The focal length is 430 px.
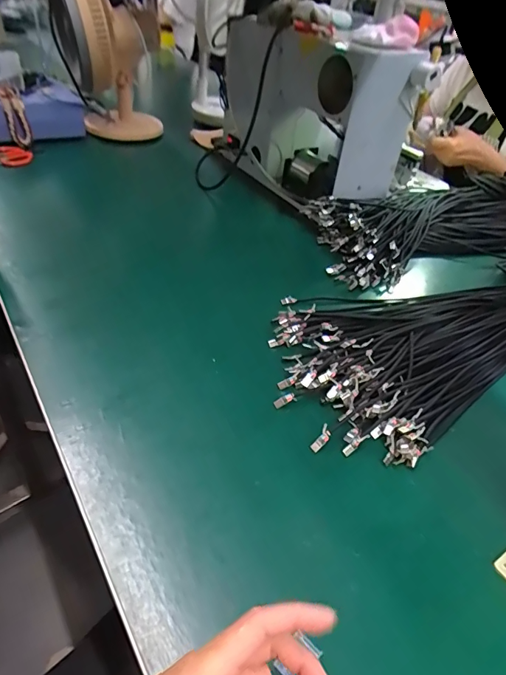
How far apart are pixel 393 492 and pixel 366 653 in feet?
0.450

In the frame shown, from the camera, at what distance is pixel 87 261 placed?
1.120 metres

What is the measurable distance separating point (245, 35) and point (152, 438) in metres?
0.762

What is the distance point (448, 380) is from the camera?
1.703ft

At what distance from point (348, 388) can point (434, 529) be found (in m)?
0.160

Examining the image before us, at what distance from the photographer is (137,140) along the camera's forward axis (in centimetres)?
106.2

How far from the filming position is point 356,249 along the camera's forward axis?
27.82 inches

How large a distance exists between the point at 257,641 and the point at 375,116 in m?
0.736

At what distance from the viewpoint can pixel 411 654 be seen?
1.044 feet

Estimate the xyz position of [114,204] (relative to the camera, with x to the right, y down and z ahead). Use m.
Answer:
(-0.349, -0.336, 1.098)

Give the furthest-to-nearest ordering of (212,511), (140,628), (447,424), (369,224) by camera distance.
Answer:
(369,224) → (447,424) → (212,511) → (140,628)

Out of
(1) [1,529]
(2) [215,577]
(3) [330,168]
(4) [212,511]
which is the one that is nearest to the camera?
(2) [215,577]

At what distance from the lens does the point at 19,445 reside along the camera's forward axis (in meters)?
0.906

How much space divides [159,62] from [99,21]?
1347mm

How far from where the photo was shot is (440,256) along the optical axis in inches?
30.88

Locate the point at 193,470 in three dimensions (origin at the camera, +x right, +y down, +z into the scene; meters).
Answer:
(-0.056, 0.126, 0.411)

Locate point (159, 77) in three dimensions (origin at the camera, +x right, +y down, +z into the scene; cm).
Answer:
(-47.2, -131.5, 219.7)

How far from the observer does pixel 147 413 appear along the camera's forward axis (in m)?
0.455

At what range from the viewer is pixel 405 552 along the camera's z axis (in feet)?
1.225

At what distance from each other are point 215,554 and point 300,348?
26.6cm

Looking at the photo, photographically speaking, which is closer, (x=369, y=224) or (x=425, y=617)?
(x=425, y=617)

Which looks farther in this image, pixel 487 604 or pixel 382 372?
pixel 382 372
